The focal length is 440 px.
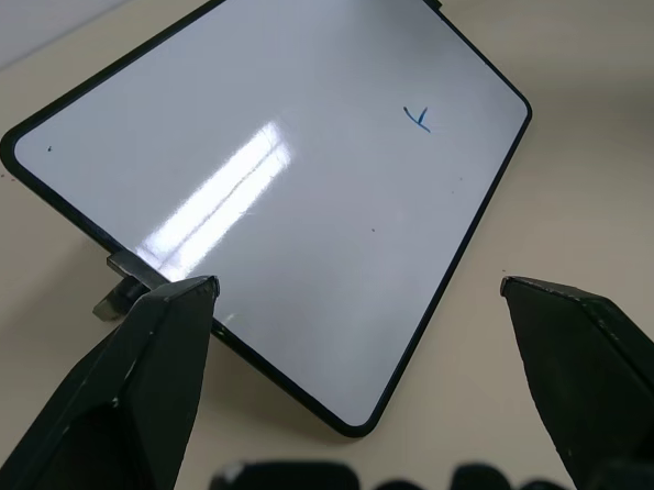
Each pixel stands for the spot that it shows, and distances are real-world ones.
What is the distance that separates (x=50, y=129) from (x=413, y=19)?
246mm

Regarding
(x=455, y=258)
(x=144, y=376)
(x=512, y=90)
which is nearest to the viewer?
(x=144, y=376)

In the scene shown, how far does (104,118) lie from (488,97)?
0.253 meters

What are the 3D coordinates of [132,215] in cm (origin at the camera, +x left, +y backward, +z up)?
(8.2, -18.4, 1.2)

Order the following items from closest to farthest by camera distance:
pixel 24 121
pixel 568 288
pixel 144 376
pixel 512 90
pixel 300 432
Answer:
pixel 144 376
pixel 568 288
pixel 24 121
pixel 300 432
pixel 512 90

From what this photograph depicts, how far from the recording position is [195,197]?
199 millimetres

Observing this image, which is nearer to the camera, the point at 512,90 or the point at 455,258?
the point at 455,258

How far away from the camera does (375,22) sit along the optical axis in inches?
11.41

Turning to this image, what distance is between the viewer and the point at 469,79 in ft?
1.026

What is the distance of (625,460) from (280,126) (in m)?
0.204

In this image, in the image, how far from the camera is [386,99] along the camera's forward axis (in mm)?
271

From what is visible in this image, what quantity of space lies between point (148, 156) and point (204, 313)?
12.4cm

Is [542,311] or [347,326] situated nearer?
[542,311]

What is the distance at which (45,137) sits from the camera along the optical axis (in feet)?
0.583

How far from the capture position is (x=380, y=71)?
0.276m

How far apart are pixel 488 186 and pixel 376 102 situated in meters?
0.092

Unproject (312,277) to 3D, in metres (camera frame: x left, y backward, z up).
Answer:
(0.007, -0.212, -0.016)

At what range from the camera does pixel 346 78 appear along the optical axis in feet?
0.860

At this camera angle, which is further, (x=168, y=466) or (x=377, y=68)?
(x=377, y=68)

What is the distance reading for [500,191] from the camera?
29.1 centimetres

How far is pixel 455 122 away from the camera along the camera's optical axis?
11.45 inches

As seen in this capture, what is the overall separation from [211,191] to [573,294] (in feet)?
0.531

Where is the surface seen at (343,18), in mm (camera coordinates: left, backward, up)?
(-10, -278, 144)
